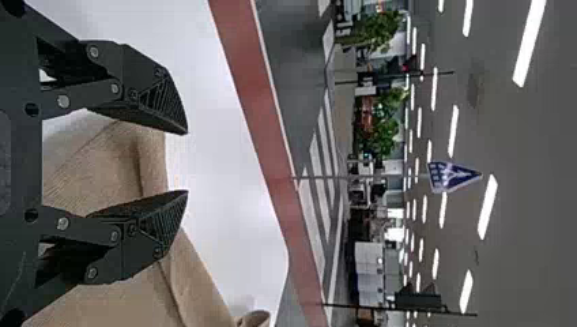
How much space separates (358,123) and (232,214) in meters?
11.951

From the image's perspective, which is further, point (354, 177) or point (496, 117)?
point (496, 117)

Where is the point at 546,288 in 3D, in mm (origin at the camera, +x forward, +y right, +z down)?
(3128, 2759, 1347)

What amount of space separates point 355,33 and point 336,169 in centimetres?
395.6

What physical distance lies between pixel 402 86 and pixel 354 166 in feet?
20.613

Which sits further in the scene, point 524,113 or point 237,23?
point 524,113

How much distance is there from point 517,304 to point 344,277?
4497mm

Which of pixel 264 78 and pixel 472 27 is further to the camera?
pixel 472 27

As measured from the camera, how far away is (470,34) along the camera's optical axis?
5.220 m

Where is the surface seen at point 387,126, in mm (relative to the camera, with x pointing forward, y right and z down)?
(11001, 3678, -1356)

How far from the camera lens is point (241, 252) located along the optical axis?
47.0 cm

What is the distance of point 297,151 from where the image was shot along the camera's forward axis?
3974 mm

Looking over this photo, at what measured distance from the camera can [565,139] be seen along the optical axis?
2710mm

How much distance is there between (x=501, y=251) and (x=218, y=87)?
16.783 feet

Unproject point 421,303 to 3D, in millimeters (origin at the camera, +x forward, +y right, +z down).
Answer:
(4483, 2031, 2159)

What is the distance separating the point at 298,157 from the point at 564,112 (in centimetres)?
278.0

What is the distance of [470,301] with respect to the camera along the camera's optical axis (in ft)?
18.694

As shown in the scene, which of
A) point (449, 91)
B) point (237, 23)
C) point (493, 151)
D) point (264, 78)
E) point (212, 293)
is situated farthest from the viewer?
point (449, 91)

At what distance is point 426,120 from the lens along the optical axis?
9412 millimetres

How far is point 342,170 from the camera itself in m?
7.906

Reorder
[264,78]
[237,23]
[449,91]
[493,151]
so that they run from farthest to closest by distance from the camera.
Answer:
[449,91] → [493,151] → [264,78] → [237,23]

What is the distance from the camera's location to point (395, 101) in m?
12.665

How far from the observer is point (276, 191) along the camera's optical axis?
317.8 centimetres
